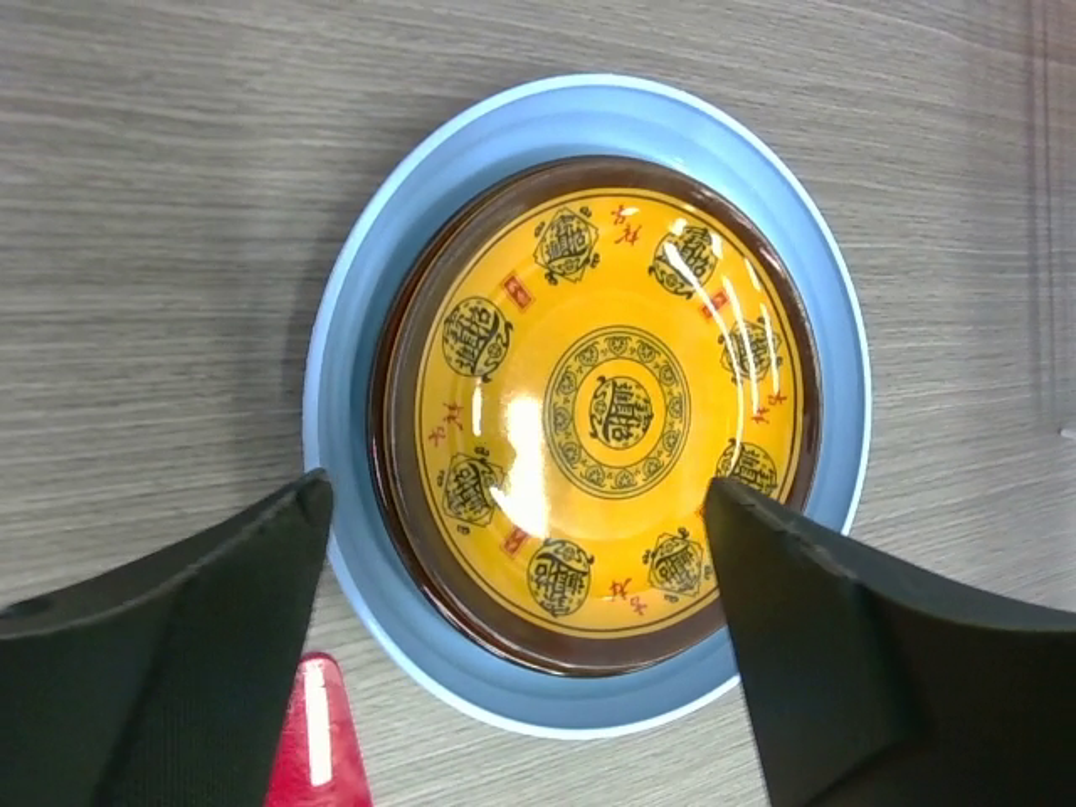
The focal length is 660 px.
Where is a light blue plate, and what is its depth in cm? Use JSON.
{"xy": [565, 116], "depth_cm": 19.1}
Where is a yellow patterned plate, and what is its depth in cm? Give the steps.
Location: (596, 345)
Endpoints: (452, 620), (728, 204)
Span in the image = sqrt((728 - 452)**2 + (620 - 204)**2) = 499 px
True span ~ 15.1 cm
Depth = focal length * true span / span in the image = 660 * 15.1 / 499 = 20.0 cm
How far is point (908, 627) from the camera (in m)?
0.073
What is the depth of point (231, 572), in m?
0.098
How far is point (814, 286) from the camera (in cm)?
23.5
